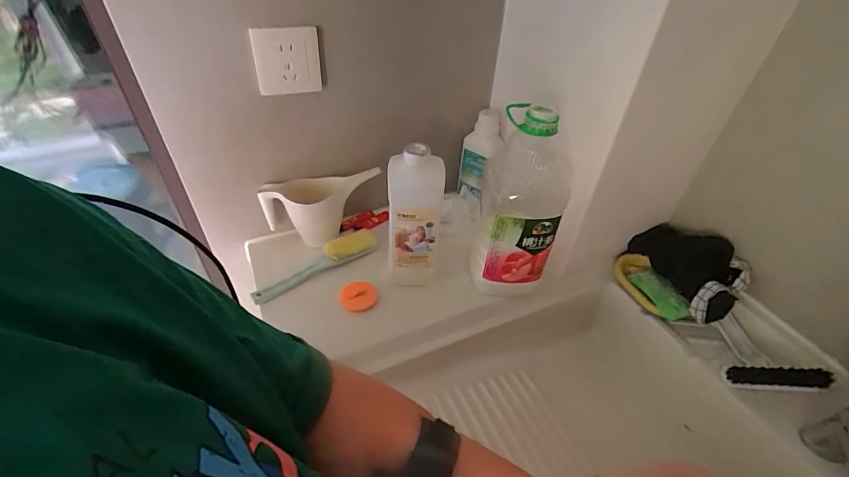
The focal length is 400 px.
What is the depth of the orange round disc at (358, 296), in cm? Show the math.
Endpoints: (339, 296), (377, 296)
Physical span ≈ 6.0 cm
Apparent span = 377 - 339 = 38 px
Distance from the camera = focal length * physical span / apparent span = 400 * 6.0 / 38 = 63.2 cm
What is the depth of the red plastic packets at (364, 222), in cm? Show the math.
Endpoints: (341, 223), (388, 217)
Physical span ≈ 9.0 cm
Apparent span = sqrt((388 - 341)^2 + (223 - 217)^2) = 47 px
Distance from the camera = focal length * physical span / apparent span = 400 * 9.0 / 47 = 76.6 cm
